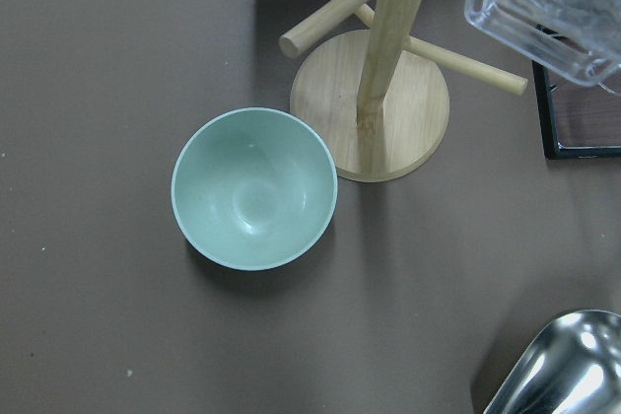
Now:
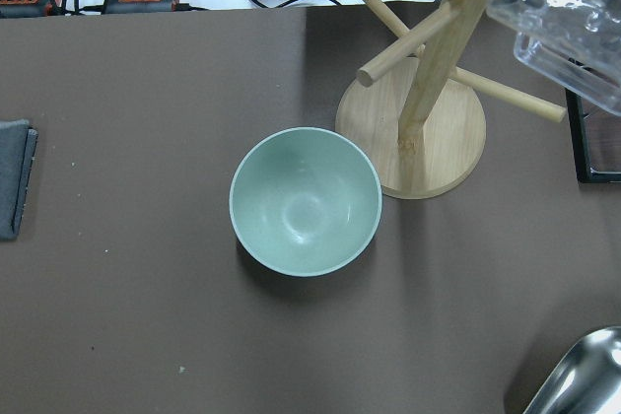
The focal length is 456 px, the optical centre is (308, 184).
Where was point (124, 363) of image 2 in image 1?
[67, 369]
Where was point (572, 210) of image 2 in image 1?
[539, 188]
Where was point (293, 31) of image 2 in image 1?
[242, 2]
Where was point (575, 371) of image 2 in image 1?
[544, 355]
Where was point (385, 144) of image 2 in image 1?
[343, 124]
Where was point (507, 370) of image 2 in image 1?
[473, 358]
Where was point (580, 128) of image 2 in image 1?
[547, 101]
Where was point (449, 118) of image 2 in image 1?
[411, 94]
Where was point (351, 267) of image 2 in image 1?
[309, 257]
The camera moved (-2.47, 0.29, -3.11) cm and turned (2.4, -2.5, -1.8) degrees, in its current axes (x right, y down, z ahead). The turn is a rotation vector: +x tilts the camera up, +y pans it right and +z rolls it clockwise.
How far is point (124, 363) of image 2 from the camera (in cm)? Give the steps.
Same point in image 1: (67, 369)
Lens distortion: small
With the camera's turn undone = (67, 369) rotated by (-2.4, 2.5, 1.8) degrees = (82, 380)
Disparity in x = 82 - 124 = -42 px
Pixels from centre = 82 - 308 = -226 px
Depth = (focal length · move right - pixels from centre · move ahead) / disparity = (456 · (-2.47) - (-226) · (-3.11)) / (-42) = (-1126.32 - 702.86) / (-42) = -1829.18 / (-42) = 43.6 cm
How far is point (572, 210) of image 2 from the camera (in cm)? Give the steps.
Same point in image 1: (539, 188)
Lens distortion: small
With the camera's turn undone = (539, 188) rotated by (-2.4, 2.5, 1.8) degrees = (564, 215)
Disparity in x = 564 - 572 = -8 px, too small to triangulate
Estimated depth ≈ 44.0 cm
